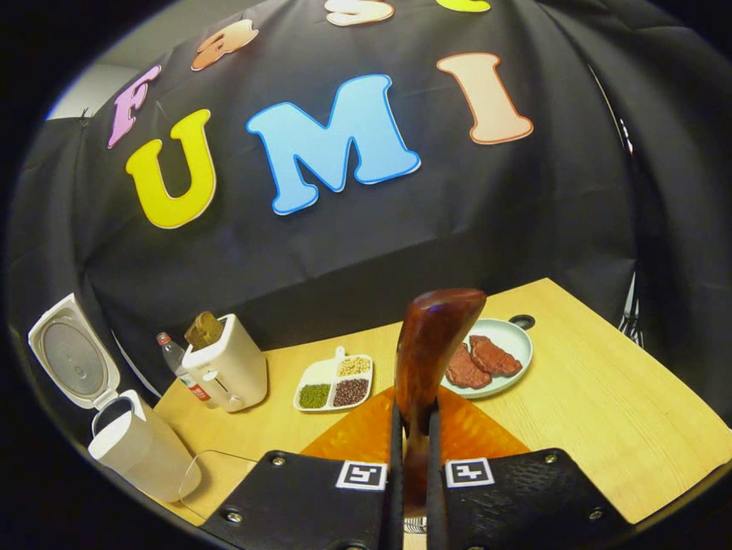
<question>which of the wooden spoon at (432, 361) and the plate at (488, 331) does the camera see from farther away</question>
<answer>the plate</answer>
<question>which of point (631, 166) and point (450, 333) does the camera see from farther away</question>
<answer>point (631, 166)</answer>
<question>Could you work out the distance between the plate at (488, 331) and the wooden spoon at (432, 361)? A rough figure will do.</question>
<answer>43 cm</answer>
<question>Now find how far point (304, 297) is from point (604, 151). A rough figure will do.</question>
<answer>84 cm</answer>
<question>For this photo, is point (304, 297) or point (539, 302) closer to the camera?</question>
<answer>point (539, 302)</answer>
<question>What distance is point (306, 362) from the camera at? A rough figure will do.</question>
<answer>61 cm</answer>
